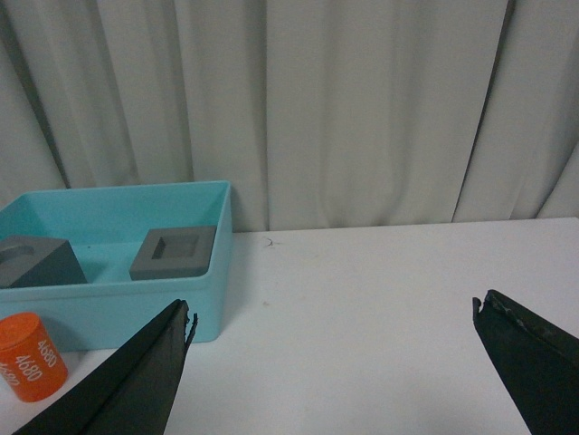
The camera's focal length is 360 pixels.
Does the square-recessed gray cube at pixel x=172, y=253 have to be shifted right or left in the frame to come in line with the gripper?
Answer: Right.
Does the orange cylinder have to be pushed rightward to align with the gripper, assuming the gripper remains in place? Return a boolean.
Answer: True
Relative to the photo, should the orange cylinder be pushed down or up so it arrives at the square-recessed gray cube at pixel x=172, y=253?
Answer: Up.
